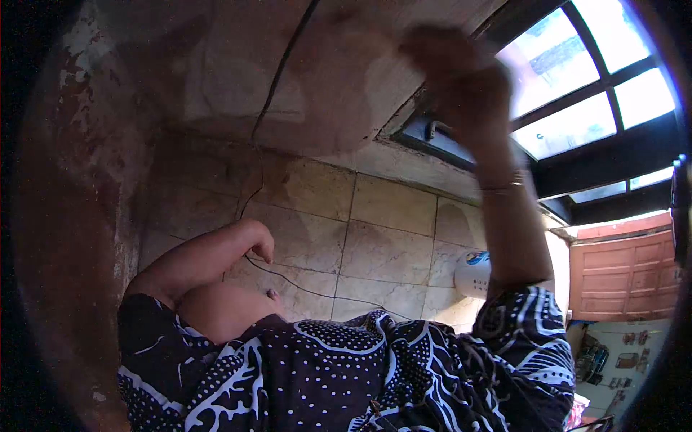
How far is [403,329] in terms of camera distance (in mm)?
258

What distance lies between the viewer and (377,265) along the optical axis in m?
0.620

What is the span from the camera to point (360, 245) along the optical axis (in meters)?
0.618

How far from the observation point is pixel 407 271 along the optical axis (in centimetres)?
64.9

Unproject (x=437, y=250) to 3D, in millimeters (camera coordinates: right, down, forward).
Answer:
(291, 131, 696)

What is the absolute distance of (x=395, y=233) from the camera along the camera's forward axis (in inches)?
25.88

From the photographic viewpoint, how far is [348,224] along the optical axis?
2.027ft

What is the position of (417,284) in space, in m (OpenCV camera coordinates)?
(0.212, 0.229, 0.651)

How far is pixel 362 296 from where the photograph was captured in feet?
1.940

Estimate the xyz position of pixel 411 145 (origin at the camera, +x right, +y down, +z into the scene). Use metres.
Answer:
(0.140, -0.152, 0.475)

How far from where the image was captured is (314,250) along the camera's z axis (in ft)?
1.905

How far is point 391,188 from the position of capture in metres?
0.676
